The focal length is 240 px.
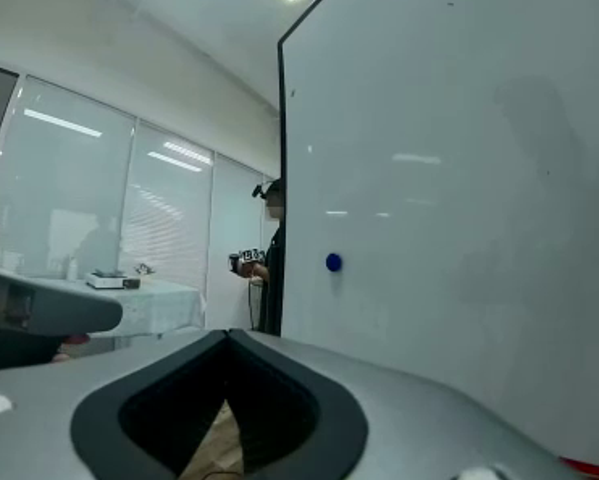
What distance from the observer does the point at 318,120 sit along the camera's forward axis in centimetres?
46.0

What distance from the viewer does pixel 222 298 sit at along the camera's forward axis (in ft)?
9.49

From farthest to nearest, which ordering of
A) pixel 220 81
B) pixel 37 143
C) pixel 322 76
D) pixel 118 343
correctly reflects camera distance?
pixel 220 81
pixel 118 343
pixel 37 143
pixel 322 76

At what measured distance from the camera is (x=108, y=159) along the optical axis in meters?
1.59

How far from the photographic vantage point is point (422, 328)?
11.89 inches

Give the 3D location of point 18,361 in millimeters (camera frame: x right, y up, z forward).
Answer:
(-180, -94, 89)

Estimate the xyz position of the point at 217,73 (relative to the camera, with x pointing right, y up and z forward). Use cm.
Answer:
(-94.1, 211.6, 254.4)

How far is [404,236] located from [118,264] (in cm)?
219.2

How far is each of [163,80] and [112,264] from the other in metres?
1.96

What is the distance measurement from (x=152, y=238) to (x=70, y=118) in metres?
1.33

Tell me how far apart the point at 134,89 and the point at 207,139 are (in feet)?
3.36

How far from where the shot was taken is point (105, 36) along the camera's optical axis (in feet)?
4.26

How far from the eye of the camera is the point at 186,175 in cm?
239.2

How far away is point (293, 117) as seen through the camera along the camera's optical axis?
52.7 cm

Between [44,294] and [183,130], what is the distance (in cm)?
270.2

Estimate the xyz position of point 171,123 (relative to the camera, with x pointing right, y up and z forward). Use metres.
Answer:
(-1.283, 1.220, 2.115)

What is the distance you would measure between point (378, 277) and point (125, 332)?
1549 millimetres

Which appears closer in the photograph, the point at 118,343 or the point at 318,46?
the point at 318,46

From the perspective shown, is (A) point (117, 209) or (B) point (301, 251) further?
(A) point (117, 209)

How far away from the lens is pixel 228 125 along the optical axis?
2.84m

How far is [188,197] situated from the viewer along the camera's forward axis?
241.7 cm

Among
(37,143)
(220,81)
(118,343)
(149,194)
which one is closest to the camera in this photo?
(37,143)

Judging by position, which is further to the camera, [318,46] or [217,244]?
[217,244]
